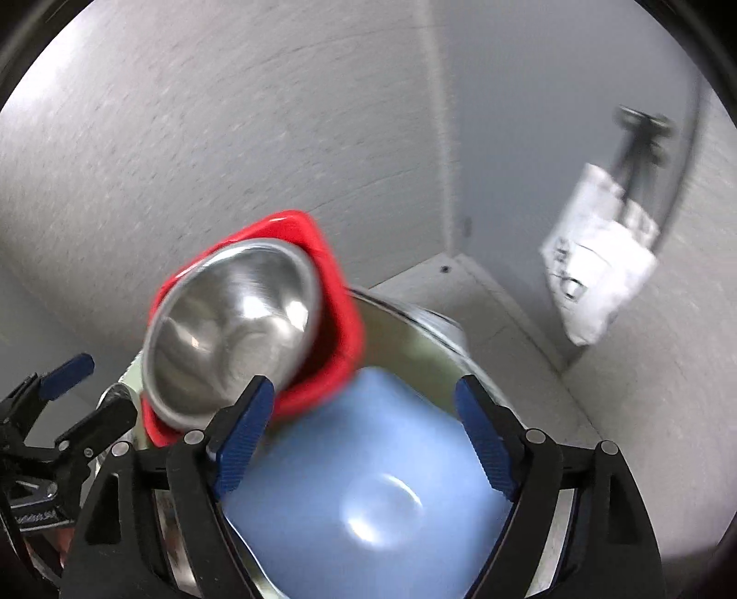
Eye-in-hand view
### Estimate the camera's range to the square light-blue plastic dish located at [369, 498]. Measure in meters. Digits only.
0.191

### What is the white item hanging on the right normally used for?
It looks like a tote bag, which is normally used for carrying things.

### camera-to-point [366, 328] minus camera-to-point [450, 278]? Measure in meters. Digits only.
-1.131

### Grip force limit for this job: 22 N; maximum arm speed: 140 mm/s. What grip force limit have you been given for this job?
22 N

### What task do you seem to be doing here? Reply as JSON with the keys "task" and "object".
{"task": "picking up or placing a dish", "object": "light-blue square dish"}

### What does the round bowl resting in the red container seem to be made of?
Shiny metal, likely stainless steel

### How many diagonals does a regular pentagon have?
A regular pentagon has five diagonals.

